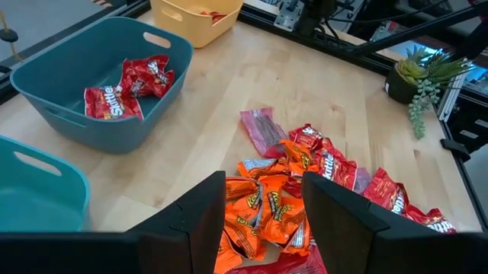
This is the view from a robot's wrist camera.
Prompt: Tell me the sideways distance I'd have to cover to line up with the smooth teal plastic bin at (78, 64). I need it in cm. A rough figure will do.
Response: Roughly 24 cm to the left for the smooth teal plastic bin at (78, 64).

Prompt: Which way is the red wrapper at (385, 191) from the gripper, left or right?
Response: Right, as far as I can tell.

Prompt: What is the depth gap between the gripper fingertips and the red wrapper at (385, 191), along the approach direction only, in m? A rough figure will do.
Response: 0.23 m or so.

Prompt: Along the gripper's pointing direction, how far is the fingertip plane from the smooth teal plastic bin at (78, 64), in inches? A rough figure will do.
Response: Something like 10 in.

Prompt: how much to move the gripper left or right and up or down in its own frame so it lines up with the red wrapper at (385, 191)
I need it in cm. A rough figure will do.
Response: To line the gripper up with the red wrapper at (385, 191) in its own frame, it should move 20 cm to the right and 15 cm down.

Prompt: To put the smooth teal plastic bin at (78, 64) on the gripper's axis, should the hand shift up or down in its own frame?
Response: For pointing at the smooth teal plastic bin at (78, 64), the required vertical shift in gripper coordinates is up.

